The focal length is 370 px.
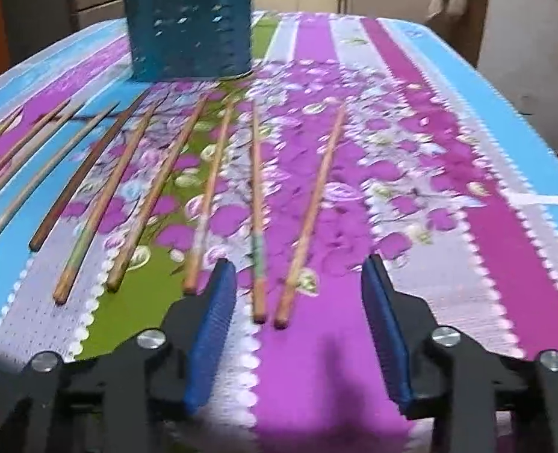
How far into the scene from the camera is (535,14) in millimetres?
1113

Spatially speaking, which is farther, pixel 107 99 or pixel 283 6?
pixel 283 6

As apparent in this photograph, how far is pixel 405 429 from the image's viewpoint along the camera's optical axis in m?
0.123

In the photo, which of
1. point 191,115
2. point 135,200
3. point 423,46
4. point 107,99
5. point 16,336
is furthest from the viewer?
point 423,46

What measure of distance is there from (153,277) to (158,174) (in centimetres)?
8.5

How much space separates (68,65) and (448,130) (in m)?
0.538

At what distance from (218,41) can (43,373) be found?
1.196ft

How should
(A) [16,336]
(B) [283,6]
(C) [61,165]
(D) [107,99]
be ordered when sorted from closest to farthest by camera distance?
1. (A) [16,336]
2. (C) [61,165]
3. (D) [107,99]
4. (B) [283,6]

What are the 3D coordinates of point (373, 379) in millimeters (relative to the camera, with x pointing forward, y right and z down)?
(141, 38, 65)

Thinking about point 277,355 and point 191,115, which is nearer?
point 277,355

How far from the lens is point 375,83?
1.237 ft

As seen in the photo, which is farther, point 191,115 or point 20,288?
point 191,115

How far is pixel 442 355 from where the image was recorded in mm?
73

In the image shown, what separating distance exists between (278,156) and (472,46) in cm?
152.9

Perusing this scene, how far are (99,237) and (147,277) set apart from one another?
0.047 m

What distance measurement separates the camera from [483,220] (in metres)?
0.210

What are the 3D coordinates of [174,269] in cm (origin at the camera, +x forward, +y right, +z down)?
(18.6, -5.4, 2.3)

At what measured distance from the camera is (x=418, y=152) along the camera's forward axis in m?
0.270

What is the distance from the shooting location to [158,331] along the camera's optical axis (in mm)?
82

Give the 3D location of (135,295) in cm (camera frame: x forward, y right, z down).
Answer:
(17.3, -7.2, 3.6)

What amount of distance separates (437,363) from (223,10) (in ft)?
1.206

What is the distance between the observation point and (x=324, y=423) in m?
0.127

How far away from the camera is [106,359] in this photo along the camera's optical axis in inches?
2.93
